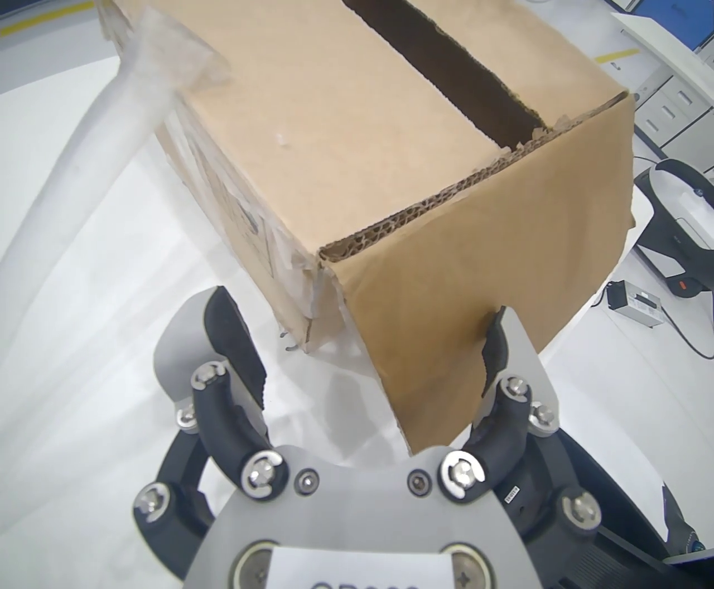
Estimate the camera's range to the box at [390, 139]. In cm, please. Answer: 10.2
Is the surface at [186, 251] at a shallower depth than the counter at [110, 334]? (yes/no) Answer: No.
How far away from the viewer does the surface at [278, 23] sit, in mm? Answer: 115
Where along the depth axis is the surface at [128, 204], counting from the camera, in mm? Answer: 235
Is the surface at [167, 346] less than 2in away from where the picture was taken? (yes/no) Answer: No.
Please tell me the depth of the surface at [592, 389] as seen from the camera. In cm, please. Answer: 101.5
